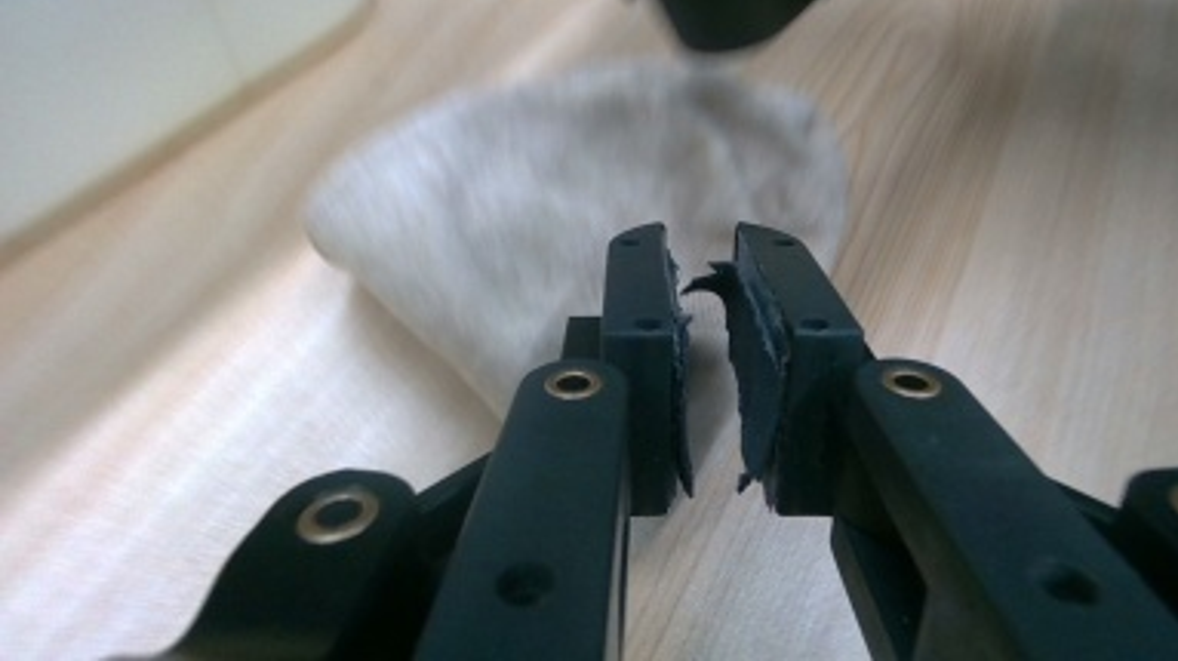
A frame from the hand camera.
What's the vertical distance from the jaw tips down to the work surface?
The drop is 3.2 cm.
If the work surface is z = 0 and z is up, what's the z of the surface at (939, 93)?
It's 0.0 cm up.
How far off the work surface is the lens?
The camera is at 12.6 cm.
